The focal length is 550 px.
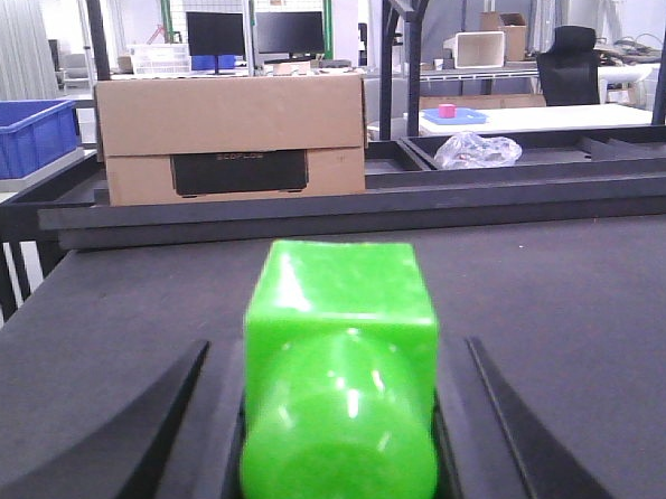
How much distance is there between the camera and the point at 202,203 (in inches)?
38.03

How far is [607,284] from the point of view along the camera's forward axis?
0.818 m

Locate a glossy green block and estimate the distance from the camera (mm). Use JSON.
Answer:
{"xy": [340, 311], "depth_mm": 92}

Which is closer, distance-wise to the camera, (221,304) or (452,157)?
(221,304)

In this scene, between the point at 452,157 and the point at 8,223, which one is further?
the point at 452,157

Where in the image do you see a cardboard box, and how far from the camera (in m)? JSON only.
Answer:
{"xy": [234, 137], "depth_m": 0.959}

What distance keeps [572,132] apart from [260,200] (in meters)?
1.460

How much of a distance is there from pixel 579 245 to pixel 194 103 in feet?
2.298

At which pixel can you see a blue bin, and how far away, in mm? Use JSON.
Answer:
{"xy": [21, 137], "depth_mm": 1463}

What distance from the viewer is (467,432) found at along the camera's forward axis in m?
0.085

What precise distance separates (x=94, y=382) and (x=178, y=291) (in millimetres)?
219

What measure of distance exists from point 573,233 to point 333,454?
1.021 m

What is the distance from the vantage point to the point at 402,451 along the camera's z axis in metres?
0.081

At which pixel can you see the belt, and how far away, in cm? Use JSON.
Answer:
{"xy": [564, 311], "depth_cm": 75.3}

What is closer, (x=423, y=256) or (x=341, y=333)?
(x=341, y=333)

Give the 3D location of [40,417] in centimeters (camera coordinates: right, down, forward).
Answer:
(-30.0, 17.2, 58.0)

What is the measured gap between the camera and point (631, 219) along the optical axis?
105.5 cm

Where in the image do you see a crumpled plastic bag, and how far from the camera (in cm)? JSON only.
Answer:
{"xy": [477, 149], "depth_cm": 173.0}

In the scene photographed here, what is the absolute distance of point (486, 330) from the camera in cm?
71.0

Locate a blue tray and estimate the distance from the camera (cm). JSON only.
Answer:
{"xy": [470, 116], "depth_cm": 233.2}

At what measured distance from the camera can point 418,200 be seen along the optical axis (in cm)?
101.5

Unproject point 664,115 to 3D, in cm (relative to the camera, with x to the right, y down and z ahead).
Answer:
(123.1, -49.9, 206.1)

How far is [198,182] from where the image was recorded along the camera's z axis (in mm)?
980
